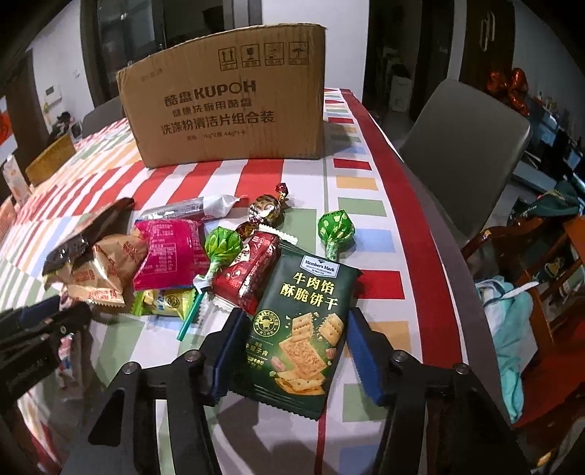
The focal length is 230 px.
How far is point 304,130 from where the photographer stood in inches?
8.02

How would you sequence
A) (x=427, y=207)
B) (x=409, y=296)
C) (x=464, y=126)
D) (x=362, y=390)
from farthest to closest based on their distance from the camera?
(x=464, y=126) → (x=427, y=207) → (x=409, y=296) → (x=362, y=390)

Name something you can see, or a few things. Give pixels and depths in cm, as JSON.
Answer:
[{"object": "pink pouch", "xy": [168, 252], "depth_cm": 11.7}, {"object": "tall cardboard box", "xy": [226, 110], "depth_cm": 18.6}, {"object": "dark green cracker packet", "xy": [303, 314], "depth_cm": 11.0}, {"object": "red bar", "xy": [252, 273], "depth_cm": 12.5}]

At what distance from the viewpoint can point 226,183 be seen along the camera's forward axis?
0.21m

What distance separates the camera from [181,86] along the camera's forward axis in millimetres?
158

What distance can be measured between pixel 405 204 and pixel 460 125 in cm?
51.0

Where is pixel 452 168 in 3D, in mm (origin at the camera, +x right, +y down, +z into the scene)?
(432, -228, 481)

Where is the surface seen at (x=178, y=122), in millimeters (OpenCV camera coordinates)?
(-129, -142, 193)

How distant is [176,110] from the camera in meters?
0.18

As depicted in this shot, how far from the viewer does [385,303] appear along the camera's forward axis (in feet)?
0.43

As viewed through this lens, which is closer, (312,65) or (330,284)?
(330,284)

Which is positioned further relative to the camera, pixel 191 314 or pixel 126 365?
pixel 191 314

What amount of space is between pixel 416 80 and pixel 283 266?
3.60 meters

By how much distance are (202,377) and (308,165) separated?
214 millimetres

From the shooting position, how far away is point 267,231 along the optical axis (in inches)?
5.99

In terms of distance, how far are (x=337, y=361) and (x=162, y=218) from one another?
0.537ft

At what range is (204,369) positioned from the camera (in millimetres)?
71

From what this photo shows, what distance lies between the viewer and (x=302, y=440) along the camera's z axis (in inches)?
3.25
